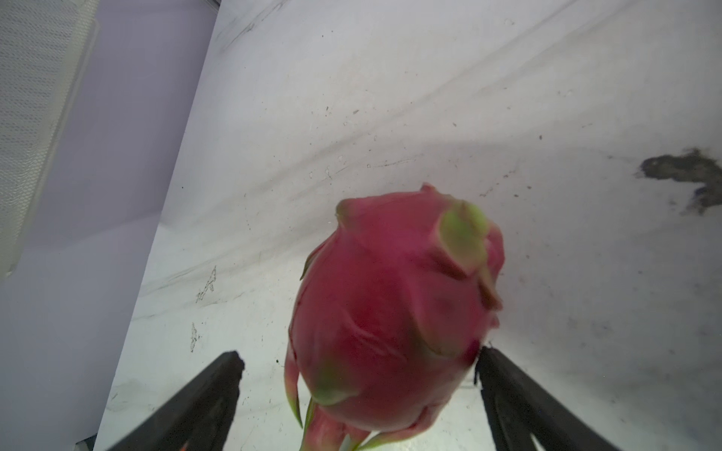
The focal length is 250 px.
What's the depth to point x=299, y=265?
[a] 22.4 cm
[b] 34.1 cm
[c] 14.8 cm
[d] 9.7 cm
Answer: a
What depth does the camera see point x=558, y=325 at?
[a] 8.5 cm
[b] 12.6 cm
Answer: b
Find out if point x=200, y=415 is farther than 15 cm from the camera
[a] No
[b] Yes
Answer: a
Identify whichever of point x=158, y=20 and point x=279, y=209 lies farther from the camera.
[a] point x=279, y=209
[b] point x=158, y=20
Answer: b
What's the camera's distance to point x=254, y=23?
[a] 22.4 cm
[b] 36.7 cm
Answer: b
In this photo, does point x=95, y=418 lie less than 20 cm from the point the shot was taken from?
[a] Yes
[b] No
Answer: b
